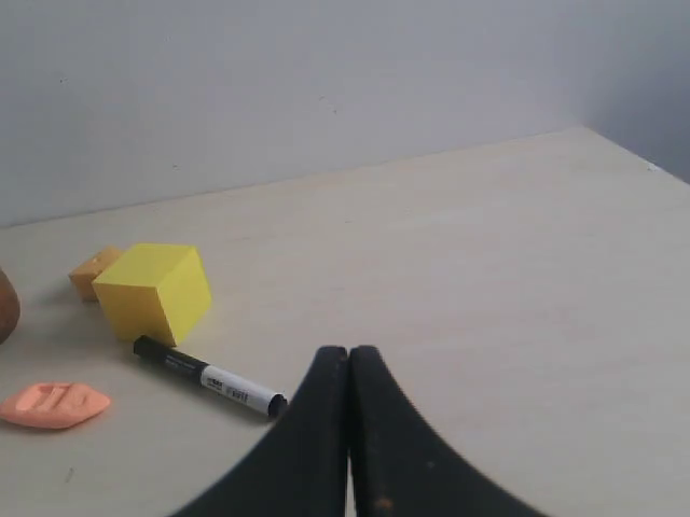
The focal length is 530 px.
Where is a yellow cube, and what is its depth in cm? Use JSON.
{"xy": [152, 293], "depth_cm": 40.6}
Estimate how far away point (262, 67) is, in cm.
62.0
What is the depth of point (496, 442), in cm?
31.9
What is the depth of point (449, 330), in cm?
40.9
